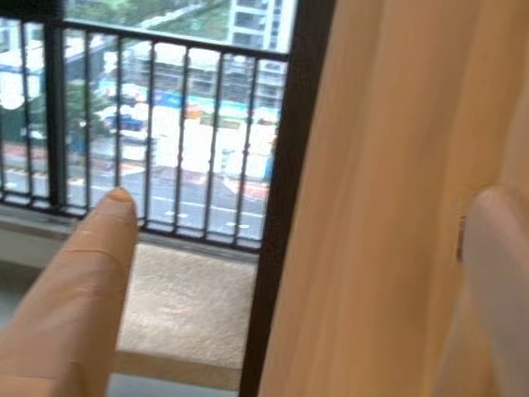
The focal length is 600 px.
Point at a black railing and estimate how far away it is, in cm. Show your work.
Pixel: (153, 122)
Endpoints: (45, 212), (76, 20)
Span in pixels = √((76 - 45)² + (212 - 20)²) = 194 px
Real span ≈ 81.1 cm
Depth = focal length × real span / span in pixels = 600 × 81.1 / 194 = 250.8 cm
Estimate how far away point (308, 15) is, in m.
0.462
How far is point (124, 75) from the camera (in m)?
2.244
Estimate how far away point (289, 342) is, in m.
0.415
